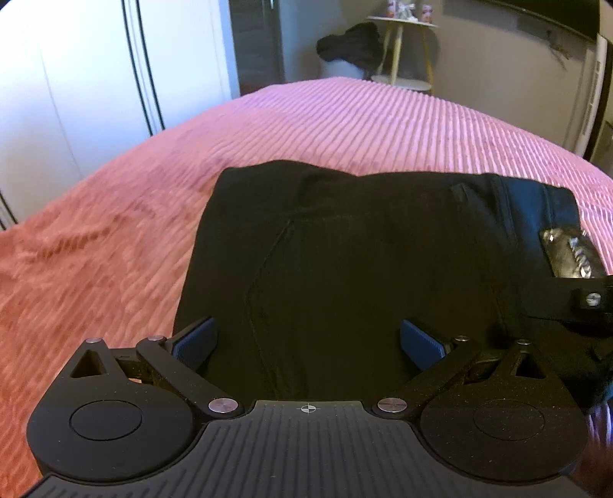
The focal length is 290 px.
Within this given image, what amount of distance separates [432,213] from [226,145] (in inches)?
12.74

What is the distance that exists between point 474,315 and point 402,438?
0.439 ft

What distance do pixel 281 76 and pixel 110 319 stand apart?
2.85m

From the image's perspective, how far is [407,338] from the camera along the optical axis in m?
0.14

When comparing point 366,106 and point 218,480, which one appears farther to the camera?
point 366,106

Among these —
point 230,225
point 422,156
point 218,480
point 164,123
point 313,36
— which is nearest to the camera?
point 218,480

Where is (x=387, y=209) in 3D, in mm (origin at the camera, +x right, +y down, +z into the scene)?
(63, -39, 220)

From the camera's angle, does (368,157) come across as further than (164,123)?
No

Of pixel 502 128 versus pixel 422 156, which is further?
pixel 502 128

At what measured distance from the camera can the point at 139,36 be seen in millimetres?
794

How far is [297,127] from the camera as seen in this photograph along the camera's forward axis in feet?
1.41

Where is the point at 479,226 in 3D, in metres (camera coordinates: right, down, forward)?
(0.136, -0.026, 0.198)

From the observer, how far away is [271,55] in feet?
7.44

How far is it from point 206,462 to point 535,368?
0.328ft

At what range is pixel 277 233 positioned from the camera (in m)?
0.22

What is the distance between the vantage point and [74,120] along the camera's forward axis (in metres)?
0.79

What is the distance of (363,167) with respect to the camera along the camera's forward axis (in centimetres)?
33.0

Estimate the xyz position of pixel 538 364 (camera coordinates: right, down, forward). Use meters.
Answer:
(0.079, 0.035, 0.070)

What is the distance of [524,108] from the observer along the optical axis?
51.12 inches

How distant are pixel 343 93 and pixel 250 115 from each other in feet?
0.71

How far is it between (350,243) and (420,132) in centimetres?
30.9

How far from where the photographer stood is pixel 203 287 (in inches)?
7.52

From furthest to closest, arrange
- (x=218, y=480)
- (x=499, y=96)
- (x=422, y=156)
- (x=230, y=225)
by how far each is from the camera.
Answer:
(x=499, y=96)
(x=422, y=156)
(x=230, y=225)
(x=218, y=480)
